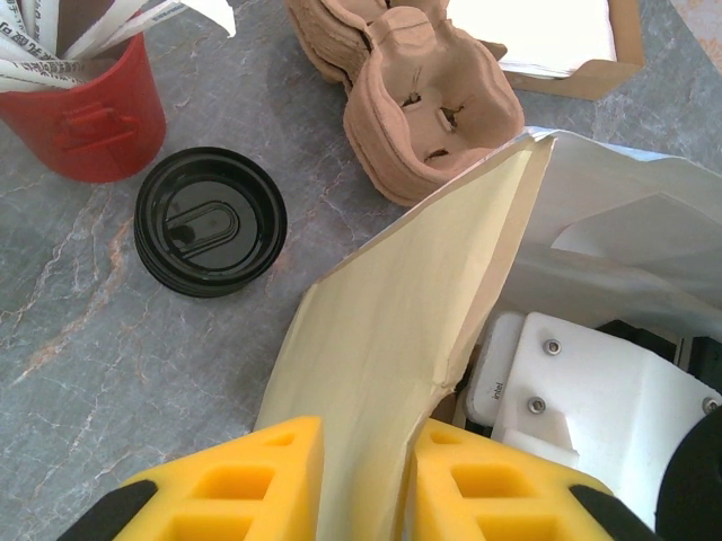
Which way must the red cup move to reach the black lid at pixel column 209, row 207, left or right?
right

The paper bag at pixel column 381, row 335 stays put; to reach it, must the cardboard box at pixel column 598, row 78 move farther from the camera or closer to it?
closer

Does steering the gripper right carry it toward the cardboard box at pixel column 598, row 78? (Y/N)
Y

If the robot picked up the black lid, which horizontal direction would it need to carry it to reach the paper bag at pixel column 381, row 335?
right

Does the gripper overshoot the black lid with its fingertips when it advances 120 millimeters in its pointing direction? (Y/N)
N

